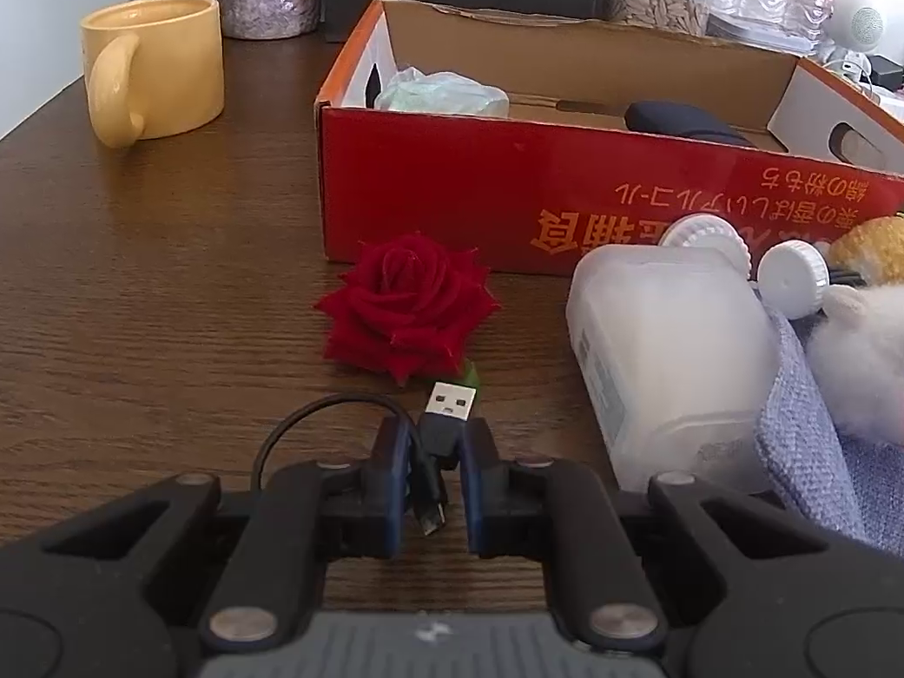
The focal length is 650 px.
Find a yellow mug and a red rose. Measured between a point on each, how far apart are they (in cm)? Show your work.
Yellow mug: at (152, 57), depth ≈ 34.8 cm
Red rose: at (412, 300), depth ≈ 20.6 cm
Offset across the image ≈ 21.4 cm
Depth offset = 34.8 - 20.6 = 14.2 cm
Straight-line distance = sqrt(offset across the image^2 + depth offset^2) = sqrt(21.4^2 + 14.2^2) = 25.7 cm
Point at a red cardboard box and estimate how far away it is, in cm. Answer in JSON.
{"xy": [537, 187], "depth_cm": 24.9}
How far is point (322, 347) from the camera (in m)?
0.23
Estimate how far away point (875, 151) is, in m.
0.34
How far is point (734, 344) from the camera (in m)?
0.17
